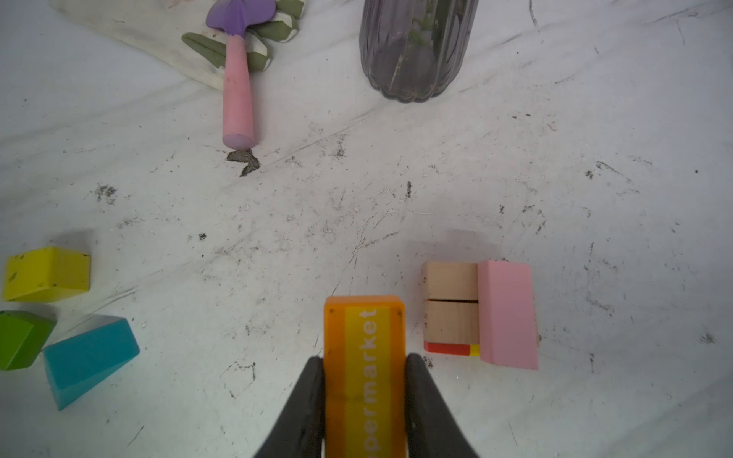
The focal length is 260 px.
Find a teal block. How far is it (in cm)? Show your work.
Location: (82, 360)
Edges: (81, 334), (99, 381)
Apparent size = √((99 − 81)² + (381 − 334)²) = 50 px
Physical size ≈ 3.3 cm
Depth = focal length × physical size / apparent size = 260 × 3.3 / 50 = 17.2 cm
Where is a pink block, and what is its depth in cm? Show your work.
Location: (507, 325)
Edges: (479, 316), (534, 313)
Apparent size = √((534 − 479)² + (316 − 313)²) = 55 px
Physical size ≈ 3.3 cm
Depth = focal length × physical size / apparent size = 260 × 3.3 / 55 = 15.6 cm
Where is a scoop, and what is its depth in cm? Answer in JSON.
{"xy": [233, 15], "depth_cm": 25.4}
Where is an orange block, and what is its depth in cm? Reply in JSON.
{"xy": [365, 320], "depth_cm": 8.8}
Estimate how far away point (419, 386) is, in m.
0.076
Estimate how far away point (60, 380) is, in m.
0.160
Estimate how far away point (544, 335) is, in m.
0.201
